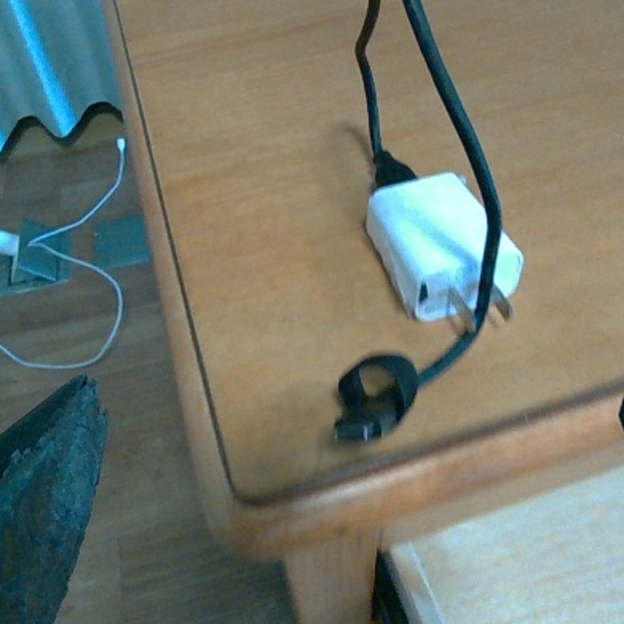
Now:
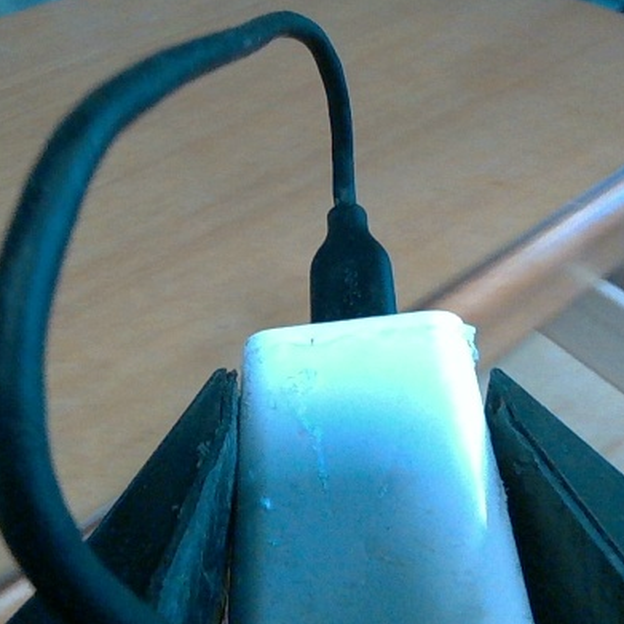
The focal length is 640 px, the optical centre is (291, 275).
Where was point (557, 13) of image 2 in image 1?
out of view
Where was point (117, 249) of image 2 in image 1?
[535, 168]
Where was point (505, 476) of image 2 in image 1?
on the gripper
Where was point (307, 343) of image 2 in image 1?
moved
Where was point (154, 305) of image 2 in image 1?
[585, 227]
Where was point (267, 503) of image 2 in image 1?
moved
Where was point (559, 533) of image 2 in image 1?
on the gripper
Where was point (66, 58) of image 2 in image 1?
out of view
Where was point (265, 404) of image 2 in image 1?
moved
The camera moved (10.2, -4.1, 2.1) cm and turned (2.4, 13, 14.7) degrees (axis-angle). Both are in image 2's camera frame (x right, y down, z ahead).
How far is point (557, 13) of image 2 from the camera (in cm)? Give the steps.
Match in image 1: out of view, so can't triangulate
Depth by eye ~ 38.4 cm
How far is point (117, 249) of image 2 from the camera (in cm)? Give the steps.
Match in image 1: (535, 168)
Lens distortion: small
With the camera's turn undone = (535, 168) rotated by (-2.4, -13, -14.7) degrees = (351, 163)
Disparity in x = 351 - 117 = 234 px
Pixels from centre = 351 - 291 = 60 px
Depth = (focal length * move right - pixels from centre * move ahead) / disparity = (640 * 10.2 - 60 * 2.1) / 234 = (6528 - 126) / 234 = 6402 / 234 = 27.4 cm
